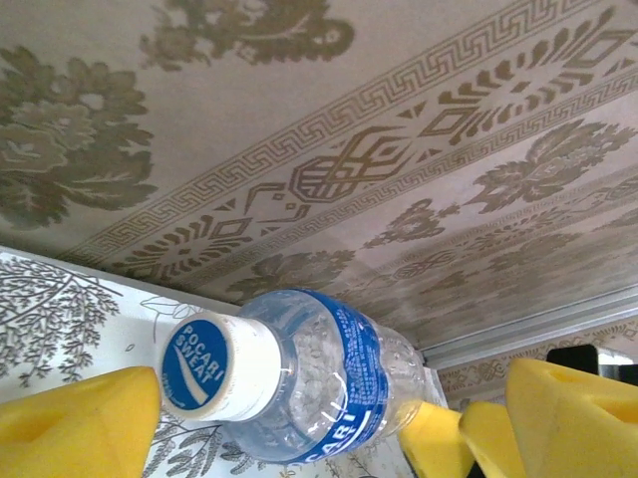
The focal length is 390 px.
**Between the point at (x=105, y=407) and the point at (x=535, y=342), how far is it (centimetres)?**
approx. 72.0 centimetres

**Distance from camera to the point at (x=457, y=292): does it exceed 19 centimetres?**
yep

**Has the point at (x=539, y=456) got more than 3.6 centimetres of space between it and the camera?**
yep

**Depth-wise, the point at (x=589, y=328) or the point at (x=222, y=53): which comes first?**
the point at (x=222, y=53)

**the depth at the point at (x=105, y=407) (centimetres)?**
approx. 7.4 centimetres

